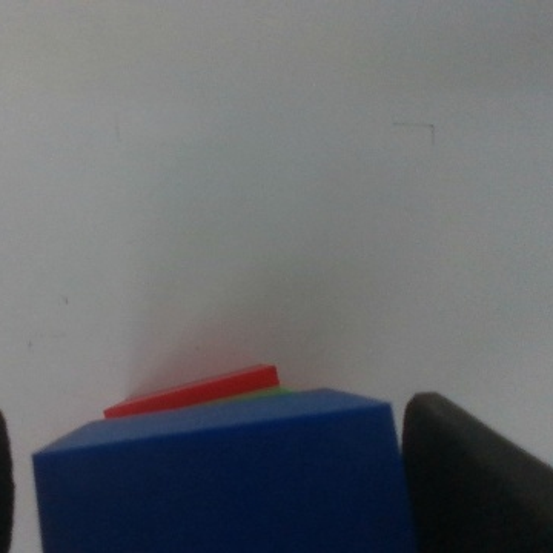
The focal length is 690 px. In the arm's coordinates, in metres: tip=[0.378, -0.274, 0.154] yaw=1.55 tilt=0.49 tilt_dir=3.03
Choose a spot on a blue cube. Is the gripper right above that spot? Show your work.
Blue cube: pixel (217, 476)
Going straight down, the gripper lands at: (216, 457)
Gap right in the picture ≈ -0.001 m
Gap up in the picture ≈ 0.001 m
Picture right, in the arm's axes = (cos(yaw), sin(yaw)) = (cos(1.55), sin(1.55)) = (0.021, 1.000)
Picture up, in the arm's axes = (-sin(yaw), cos(yaw)) = (-1.000, 0.021)
Move = gap right * picture right + gap up * picture up = -0.001 * (0.021, 1.000) + 0.001 * (-1.000, 0.021) = (-0.001, -0.001) m
Target = tip + move = (0.378, -0.274) + (-0.001, -0.001) = (0.377, -0.275) m
Length of the move = sqrt((-0.001)^2 + (-0.001)^2) = 0.001 m
Lined up (within 0.02 m)? 0.001 < 0.02, so yes
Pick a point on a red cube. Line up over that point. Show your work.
Red cube: pixel (194, 390)
Going straight down, the gripper lands at: (216, 457)
Gap right in the picture ≈ 0.001 m
Gap up in the picture ≈ 0.007 m
Picture right, in the arm's axes = (cos(yaw), sin(yaw)) = (cos(1.55), sin(1.55)) = (0.021, 1.000)
Picture up, in the arm's axes = (-sin(yaw), cos(yaw)) = (-1.000, 0.021)
Move = gap right * picture right + gap up * picture up = 0.001 * (0.021, 1.000) + 0.007 * (-1.000, 0.021) = (-0.007, 0.001) m
Target = tip + move = (0.378, -0.274) + (-0.007, 0.001) = (0.371, -0.273) m
Length of the move = sqrt((-0.007)^2 + 0.001^2) = 0.007 m
Lined up already (within 0.02 m)? 0.007 < 0.02, so yes
